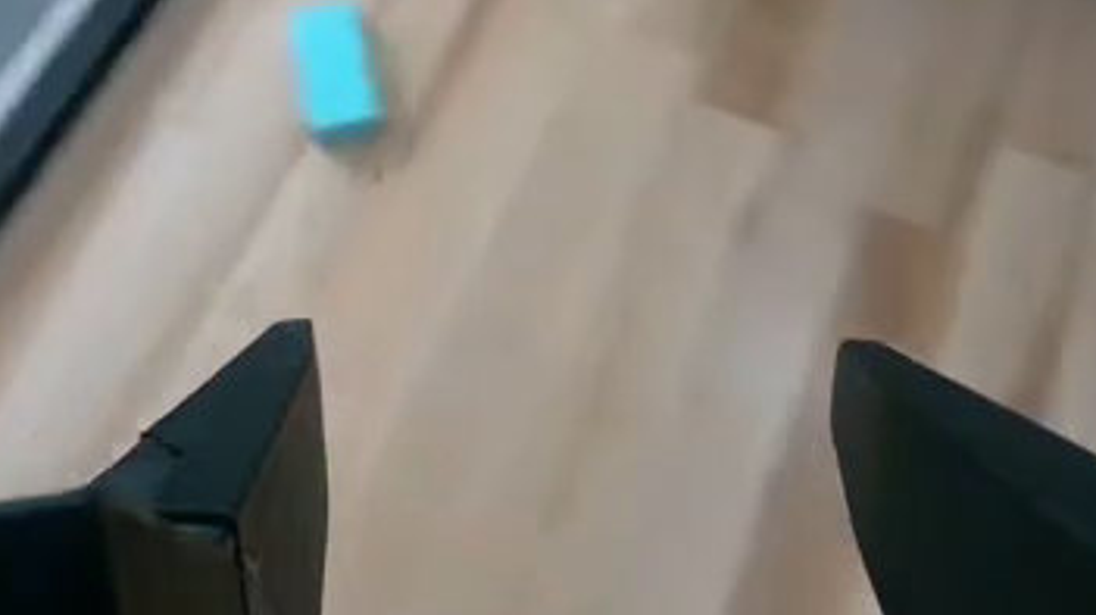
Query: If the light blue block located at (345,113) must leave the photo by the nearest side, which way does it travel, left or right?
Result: Left.
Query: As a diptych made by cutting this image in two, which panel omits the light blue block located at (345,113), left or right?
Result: Right.
